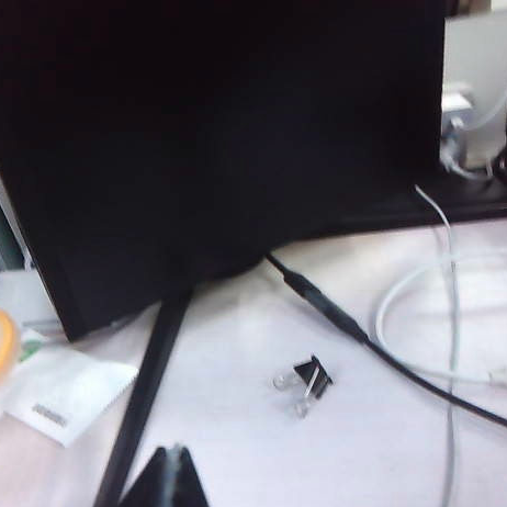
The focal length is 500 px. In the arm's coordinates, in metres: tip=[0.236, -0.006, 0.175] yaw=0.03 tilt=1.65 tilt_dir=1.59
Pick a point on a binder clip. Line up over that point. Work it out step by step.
Binder clip: pixel (310, 372)
Where the gripper would land: below the picture
Gap right in the picture: about 0.045 m
Gap up in the picture: about 0.185 m
Picture right, in the arm's axes = (cos(yaw), sin(yaw)) = (cos(0.03), sin(0.03)) = (1.000, 0.030)
Picture up, in the arm's axes = (-sin(yaw), cos(yaw)) = (-0.030, 1.000)
Move = gap right * picture right + gap up * picture up = 0.045 * (1.000, 0.030) + 0.185 * (-0.030, 1.000) = (0.039, 0.186) m
Goal = tip + move = (0.236, -0.006) + (0.039, 0.186) = (0.275, 0.180) m
Distance to move = sqrt(0.039^2 + 0.186^2) = 0.190 m
Lined up before moving (within 0.02 m)? 0.190 >= 0.02, so no
